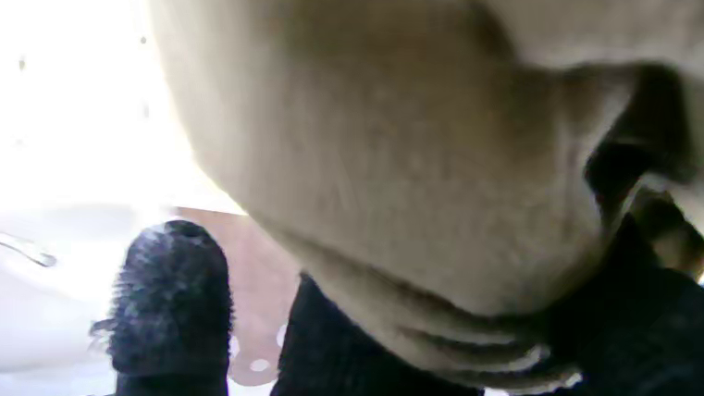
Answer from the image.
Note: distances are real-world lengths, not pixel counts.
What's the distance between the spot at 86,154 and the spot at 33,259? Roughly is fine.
about 23cm
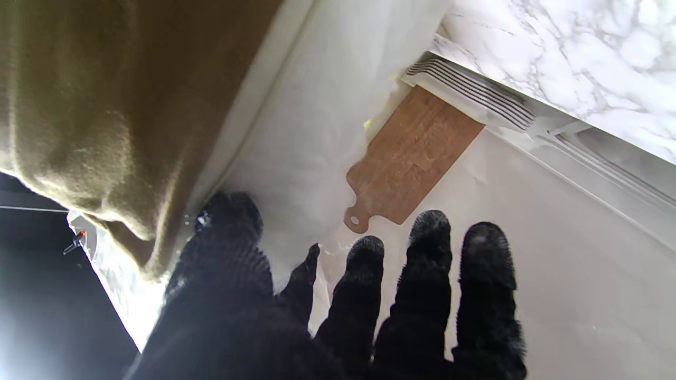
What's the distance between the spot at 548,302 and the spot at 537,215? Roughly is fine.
about 14cm
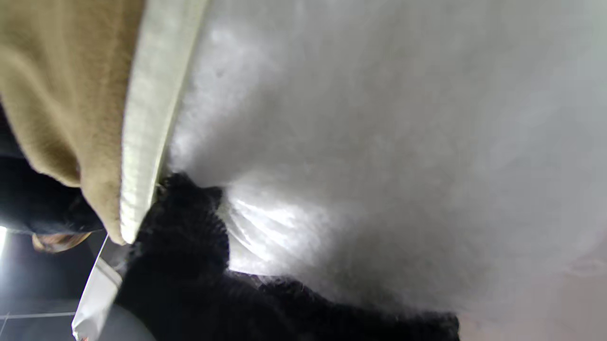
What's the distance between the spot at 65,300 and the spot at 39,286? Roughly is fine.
about 29cm
